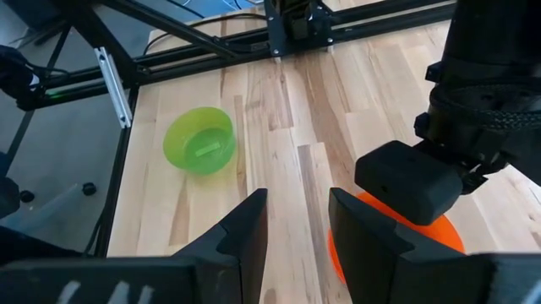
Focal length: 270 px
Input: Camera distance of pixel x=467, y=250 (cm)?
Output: roughly 33.5cm
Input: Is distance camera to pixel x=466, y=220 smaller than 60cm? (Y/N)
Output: Y
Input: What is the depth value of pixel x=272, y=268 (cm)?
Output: roughly 36.5cm
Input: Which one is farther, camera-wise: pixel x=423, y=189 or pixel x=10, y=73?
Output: pixel x=10, y=73
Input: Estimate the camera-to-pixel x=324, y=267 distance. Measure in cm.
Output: roughly 35.5cm
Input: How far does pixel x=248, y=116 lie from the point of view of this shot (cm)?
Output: roughly 49.7cm
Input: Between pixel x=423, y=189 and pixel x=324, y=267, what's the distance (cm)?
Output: roughly 23.6cm
